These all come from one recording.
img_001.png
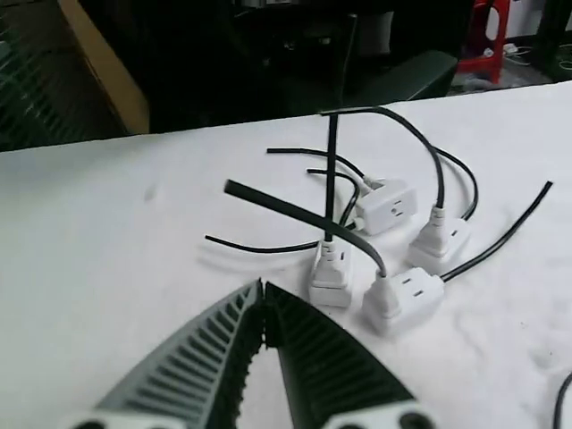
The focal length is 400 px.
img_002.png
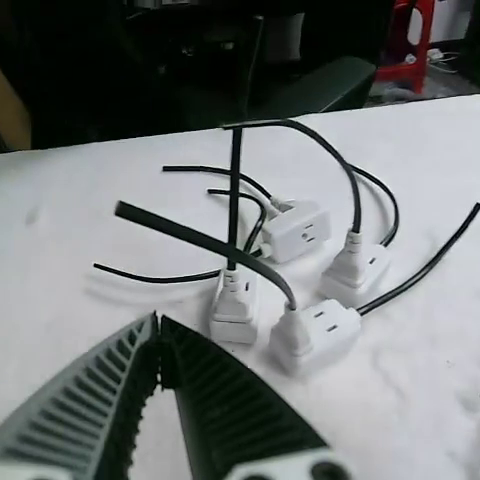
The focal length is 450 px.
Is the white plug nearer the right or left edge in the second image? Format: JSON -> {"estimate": "right"}
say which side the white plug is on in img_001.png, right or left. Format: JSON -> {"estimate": "right"}
